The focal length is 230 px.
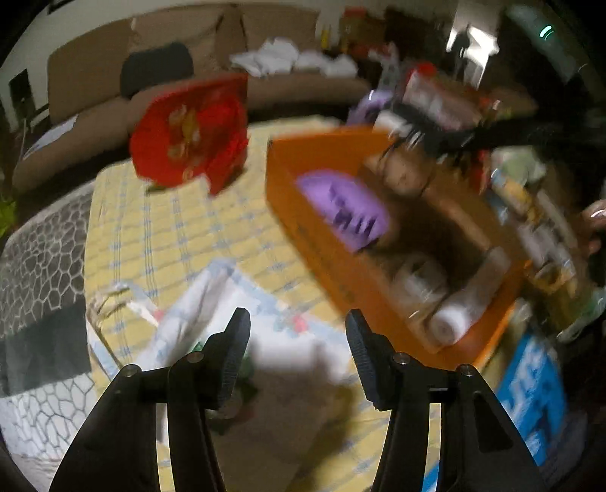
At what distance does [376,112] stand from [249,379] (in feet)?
1.69

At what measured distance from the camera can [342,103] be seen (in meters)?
1.02

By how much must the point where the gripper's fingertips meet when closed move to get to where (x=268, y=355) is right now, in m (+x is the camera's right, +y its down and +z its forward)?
(-0.026, 0.059, 0.064)

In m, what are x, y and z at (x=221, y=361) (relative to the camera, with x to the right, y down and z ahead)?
(-0.028, 0.040, 0.076)

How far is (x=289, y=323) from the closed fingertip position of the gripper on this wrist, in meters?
0.09

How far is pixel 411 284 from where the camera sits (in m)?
0.23

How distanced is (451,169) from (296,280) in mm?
369

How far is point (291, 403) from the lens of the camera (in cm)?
17.1

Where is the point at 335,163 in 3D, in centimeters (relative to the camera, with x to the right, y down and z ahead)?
(5.4, -12.9, 32.0)

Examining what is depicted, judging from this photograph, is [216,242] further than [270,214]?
No

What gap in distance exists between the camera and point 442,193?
0.992 ft

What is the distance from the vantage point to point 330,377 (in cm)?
18.8

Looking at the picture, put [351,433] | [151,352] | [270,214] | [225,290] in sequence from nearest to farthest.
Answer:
[151,352] → [351,433] → [225,290] → [270,214]

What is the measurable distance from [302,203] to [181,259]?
0.493ft

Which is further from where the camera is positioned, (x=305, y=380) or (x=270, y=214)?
(x=270, y=214)

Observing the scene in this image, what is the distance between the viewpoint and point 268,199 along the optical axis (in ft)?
0.99

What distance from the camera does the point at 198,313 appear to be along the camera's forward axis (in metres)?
0.17

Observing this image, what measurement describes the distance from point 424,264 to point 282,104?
0.94 m

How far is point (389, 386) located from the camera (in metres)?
0.07

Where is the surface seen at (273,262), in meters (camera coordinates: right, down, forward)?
(-0.027, 0.012, 0.257)

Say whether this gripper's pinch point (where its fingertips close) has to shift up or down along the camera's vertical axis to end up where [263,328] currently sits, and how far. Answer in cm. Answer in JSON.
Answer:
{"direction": "down", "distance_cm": 3.7}

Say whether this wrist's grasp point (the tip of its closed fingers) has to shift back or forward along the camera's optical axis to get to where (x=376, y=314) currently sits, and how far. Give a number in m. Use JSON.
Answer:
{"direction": "forward", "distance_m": 0.032}

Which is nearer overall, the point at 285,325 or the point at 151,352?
the point at 151,352

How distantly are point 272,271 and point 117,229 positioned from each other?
0.23 metres

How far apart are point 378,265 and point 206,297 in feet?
0.63

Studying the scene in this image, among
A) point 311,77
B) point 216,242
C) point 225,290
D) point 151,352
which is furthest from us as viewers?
point 311,77

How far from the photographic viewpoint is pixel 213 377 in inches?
2.68
